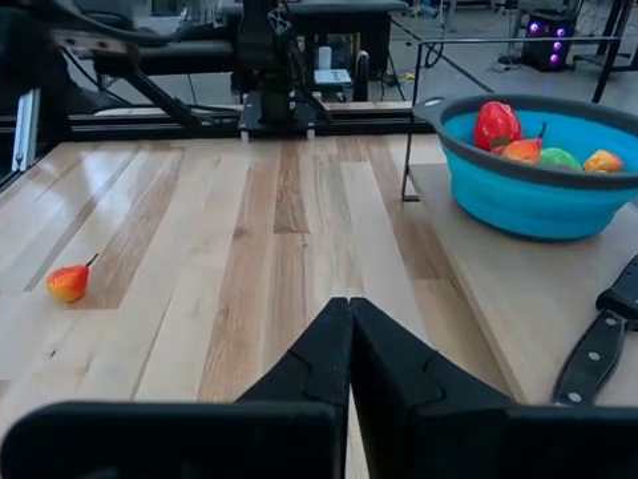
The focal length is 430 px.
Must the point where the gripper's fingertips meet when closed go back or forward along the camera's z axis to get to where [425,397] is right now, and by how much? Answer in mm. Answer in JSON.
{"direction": "back", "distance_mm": 49}

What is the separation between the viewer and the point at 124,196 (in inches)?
21.46

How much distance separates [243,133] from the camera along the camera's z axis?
2.257 feet

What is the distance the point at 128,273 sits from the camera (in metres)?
0.416

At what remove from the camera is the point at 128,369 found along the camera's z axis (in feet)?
1.053

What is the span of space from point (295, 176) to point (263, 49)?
196 mm

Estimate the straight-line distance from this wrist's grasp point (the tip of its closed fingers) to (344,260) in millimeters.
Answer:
326

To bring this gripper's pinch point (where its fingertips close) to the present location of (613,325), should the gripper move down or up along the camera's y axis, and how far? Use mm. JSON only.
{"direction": "down", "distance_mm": 36}

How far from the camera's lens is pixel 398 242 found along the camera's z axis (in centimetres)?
46.0

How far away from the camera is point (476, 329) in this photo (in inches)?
14.07

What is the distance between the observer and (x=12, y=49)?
0.862ft

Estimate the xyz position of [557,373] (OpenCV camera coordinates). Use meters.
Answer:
(0.144, 0.080, 0.262)

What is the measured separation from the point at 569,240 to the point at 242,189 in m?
0.369

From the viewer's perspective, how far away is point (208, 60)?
1.033m

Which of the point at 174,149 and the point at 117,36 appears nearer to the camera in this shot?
the point at 117,36

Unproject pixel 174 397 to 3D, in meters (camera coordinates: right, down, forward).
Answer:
(-0.102, 0.111, 0.301)

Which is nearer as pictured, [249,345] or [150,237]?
[249,345]

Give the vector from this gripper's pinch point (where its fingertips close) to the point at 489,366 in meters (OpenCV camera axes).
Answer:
(0.120, 0.076, 0.216)

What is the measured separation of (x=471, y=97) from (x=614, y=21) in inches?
190.19

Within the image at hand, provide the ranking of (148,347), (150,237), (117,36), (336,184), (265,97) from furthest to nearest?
(265,97)
(336,184)
(150,237)
(148,347)
(117,36)

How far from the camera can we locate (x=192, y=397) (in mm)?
301

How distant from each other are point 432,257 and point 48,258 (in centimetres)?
39.3

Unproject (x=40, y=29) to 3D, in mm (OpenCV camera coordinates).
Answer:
(-178, -134, 271)

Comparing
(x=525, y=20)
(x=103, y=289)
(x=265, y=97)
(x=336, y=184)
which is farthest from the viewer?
(x=525, y=20)

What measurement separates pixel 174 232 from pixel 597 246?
40.9 cm

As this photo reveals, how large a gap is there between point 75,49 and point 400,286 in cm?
32.1

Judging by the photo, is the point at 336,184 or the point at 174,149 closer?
the point at 336,184
